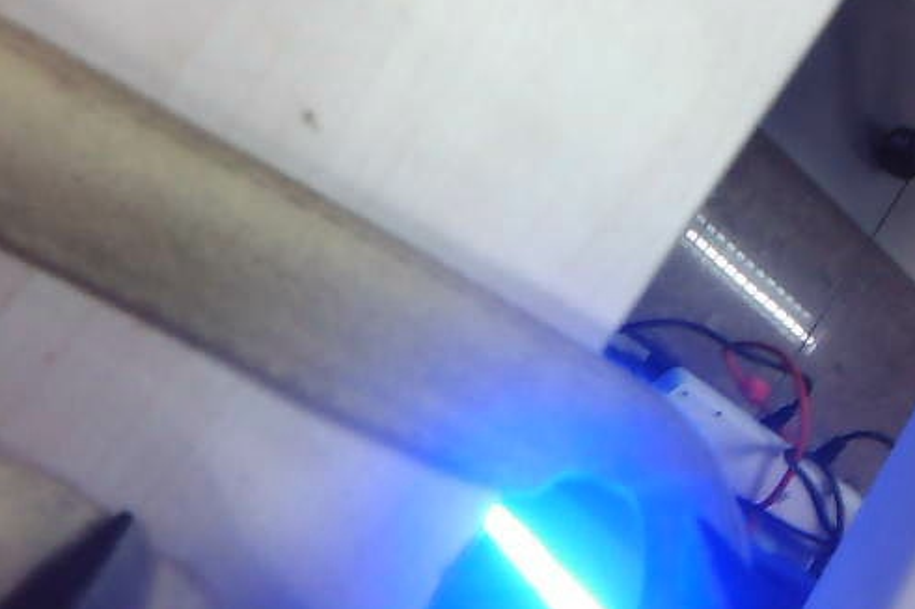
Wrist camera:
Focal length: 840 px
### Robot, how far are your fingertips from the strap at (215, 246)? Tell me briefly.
Around 48 mm to the strap at (215, 246).

